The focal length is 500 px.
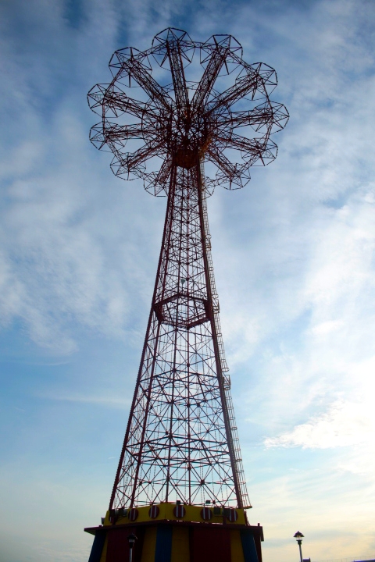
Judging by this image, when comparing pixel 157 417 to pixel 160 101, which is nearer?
pixel 157 417

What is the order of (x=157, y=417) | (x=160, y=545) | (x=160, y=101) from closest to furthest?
(x=160, y=545) < (x=157, y=417) < (x=160, y=101)

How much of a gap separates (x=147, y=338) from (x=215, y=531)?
51.7 ft

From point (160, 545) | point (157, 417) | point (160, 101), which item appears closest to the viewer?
point (160, 545)

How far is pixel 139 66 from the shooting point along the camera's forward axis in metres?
42.4

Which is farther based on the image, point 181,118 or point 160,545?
point 181,118

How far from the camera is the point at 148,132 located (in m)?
44.7

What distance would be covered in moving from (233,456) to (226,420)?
270cm

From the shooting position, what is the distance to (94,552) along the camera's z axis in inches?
1357

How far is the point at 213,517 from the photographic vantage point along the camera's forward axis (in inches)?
1307

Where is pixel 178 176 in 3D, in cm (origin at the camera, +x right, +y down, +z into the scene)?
(-88, -1026, 4922)

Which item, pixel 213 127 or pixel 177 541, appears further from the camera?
pixel 213 127

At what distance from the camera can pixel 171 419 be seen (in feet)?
122

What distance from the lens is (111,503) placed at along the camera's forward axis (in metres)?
36.2

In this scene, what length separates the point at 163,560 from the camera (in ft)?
101

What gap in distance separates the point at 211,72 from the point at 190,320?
855 inches

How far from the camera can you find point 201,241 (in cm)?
4675

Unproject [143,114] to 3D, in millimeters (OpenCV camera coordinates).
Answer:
(-3819, -14430, 43594)

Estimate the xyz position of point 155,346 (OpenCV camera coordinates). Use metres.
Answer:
(-2.58, 5.32, 41.06)

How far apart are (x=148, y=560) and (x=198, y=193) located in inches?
1201

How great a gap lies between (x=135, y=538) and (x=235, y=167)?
110 feet

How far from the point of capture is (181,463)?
35.6 meters

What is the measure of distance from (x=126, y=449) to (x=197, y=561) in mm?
9706
